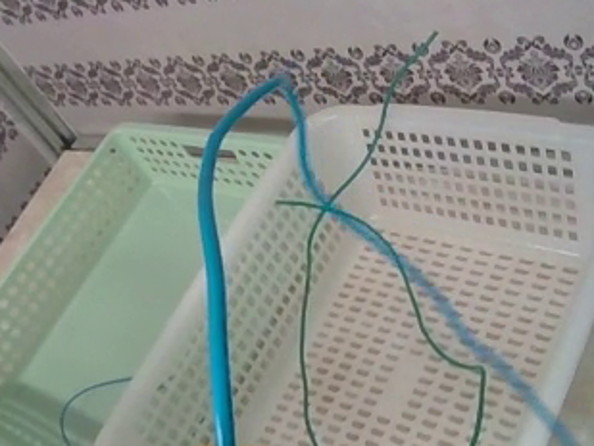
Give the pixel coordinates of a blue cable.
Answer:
[214,291]

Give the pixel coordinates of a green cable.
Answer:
(460, 368)

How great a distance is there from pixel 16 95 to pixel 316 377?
0.572 metres

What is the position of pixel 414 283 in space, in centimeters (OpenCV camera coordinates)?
(9.0, 4.7, 60.1)

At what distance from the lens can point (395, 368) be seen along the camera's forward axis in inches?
22.19

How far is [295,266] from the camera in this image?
1.990 ft

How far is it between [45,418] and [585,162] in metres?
0.498

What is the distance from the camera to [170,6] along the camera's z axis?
27.73 inches

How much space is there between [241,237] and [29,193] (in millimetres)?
514

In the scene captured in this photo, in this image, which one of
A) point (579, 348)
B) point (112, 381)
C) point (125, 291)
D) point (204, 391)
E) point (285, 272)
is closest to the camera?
point (579, 348)

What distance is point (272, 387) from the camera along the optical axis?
23.20 inches

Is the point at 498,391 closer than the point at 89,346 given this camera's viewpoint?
Yes

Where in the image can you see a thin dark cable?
[66,398]

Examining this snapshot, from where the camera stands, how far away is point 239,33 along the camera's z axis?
0.701 metres

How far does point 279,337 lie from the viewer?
0.599 metres

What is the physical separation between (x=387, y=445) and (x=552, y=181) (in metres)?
0.213

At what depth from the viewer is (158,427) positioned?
525 millimetres

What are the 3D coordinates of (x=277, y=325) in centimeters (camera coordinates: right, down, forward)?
(-1.6, 8.0, 59.7)

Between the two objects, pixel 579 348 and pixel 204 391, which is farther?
pixel 204 391

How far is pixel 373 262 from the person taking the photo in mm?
629
